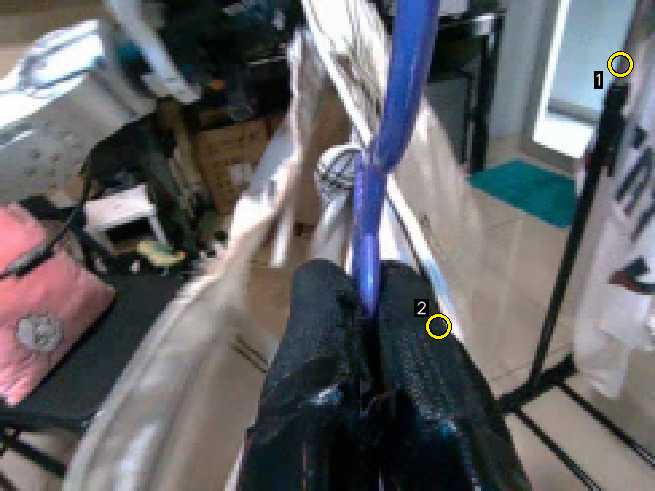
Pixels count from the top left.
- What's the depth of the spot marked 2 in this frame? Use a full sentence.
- From the viewpoint of this photo, the spot marked 2 is 69 mm away.
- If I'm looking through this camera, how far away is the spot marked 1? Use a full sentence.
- Relative to the camera, the spot marked 1 sits at a depth of 580 mm.
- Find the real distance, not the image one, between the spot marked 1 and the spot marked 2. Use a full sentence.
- In the real scene, the spot marked 1 and the spot marked 2 are separated by 693 mm, point to point.
